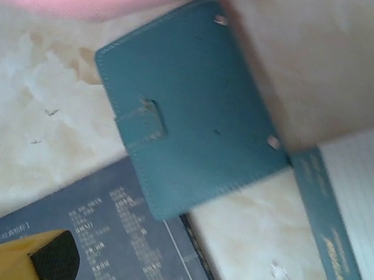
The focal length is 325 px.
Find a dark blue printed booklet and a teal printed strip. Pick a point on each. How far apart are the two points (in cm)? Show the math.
Dark blue printed booklet: pixel (93, 261), depth ≈ 18.6 cm
Teal printed strip: pixel (323, 236), depth ≈ 16.7 cm
Difference in the image plane ≈ 13.0 cm
Depth difference = 18.6 - 16.7 = 1.9 cm
Distance = √(difference in the image plane² + depth difference²) = √(13.0² + 1.9²) = 13.1 cm
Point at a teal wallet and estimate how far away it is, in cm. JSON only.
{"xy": [192, 103], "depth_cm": 17.4}
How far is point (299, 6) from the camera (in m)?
0.187
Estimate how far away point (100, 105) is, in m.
0.199
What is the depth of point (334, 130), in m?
0.181
